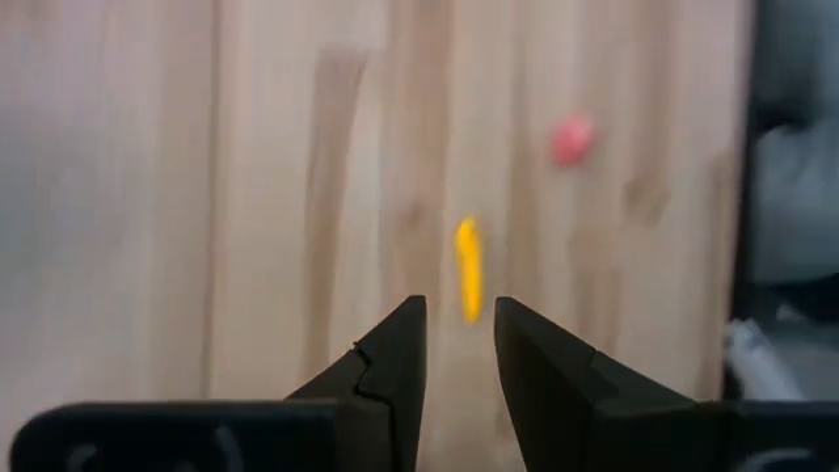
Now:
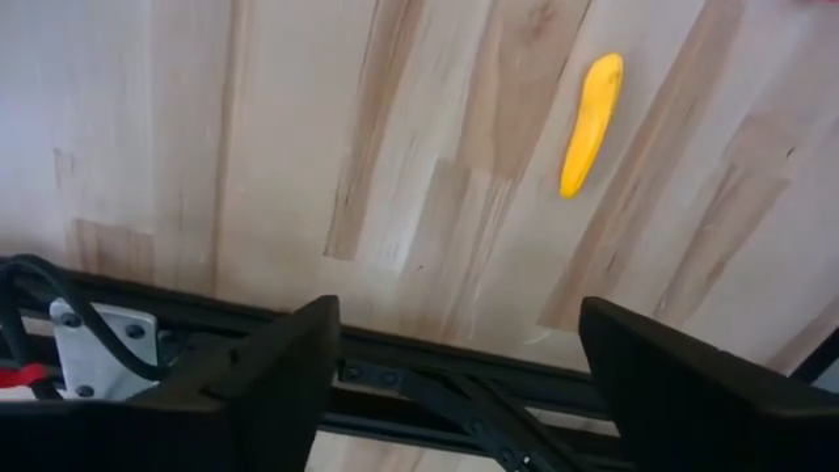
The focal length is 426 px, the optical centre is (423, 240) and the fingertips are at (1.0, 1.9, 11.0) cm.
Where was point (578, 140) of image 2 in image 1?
[466, 279]
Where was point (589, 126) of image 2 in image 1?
[469, 267]
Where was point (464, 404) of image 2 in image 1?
out of view
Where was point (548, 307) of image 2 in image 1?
[499, 413]
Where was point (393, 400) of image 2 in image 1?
out of view
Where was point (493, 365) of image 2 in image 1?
out of view
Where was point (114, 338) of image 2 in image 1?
out of view
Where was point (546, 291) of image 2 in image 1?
[490, 402]
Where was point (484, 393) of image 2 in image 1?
out of view
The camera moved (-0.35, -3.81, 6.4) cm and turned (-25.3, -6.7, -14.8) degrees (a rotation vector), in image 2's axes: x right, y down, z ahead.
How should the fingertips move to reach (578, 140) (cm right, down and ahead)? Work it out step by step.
In image 1: (466, 279)
Lens distortion: small
With the camera's turn undone = (466, 279) rotated by (25.3, 6.7, 14.8) degrees = (535, 103)
Parallax in x = 535 - 578 = -43 px
Pixels from centre = 535 - 423 = 112 px
Depth = (focal length * move right - pixels from centre * move ahead) / parallax = (426 * (-0.35) - 112 * 6.4) / (-43) = (-149.1 - 716.8) / (-43) = -865.9 / (-43) = 20.1 cm
Right of the camera = (x - centre x) * depth / focal length = (578 - 423) * 20.1 / 426 = 7.3 cm
Down from the camera = (y - centre y) * depth / focal length = (140 - 240) * 20.1 / 426 = -4.7 cm
Offset = (right, down, depth) - fingertips = (7.3, -4.7, 20.1) - (1.0, 1.9, 11.0) = (6.3, -6.6, 9.1) cm
Would closing now pinch that exact spot? no
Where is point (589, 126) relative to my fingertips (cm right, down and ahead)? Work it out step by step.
In image 1: (469, 267)
Lens distortion: small
With the camera's turn undone = (469, 267) rotated by (25.3, 6.7, 14.8) degrees = (542, 91)
Parallax in x = 542 - 589 = -47 px
Pixels from centre = 542 - 423 = 119 px
Depth = (focal length * move right - pixels from centre * move ahead) / parallax = (426 * (-0.35) - 119 * 6.4) / (-47) = (-149.1 - 761.6) / (-47) = -910.7 / (-47) = 19.4 cm
Right of the camera = (x - centre x) * depth / focal length = (589 - 423) * 19.4 / 426 = 7.6 cm
Down from the camera = (y - centre y) * depth / focal length = (126 - 240) * 19.4 / 426 = -5.2 cm
Offset = (right, down, depth) - fingertips = (7.6, -5.2, 19.4) - (1.0, 1.9, 11.0) = (6.6, -7.1, 8.4) cm
Would closing now pinch that exact spot? no
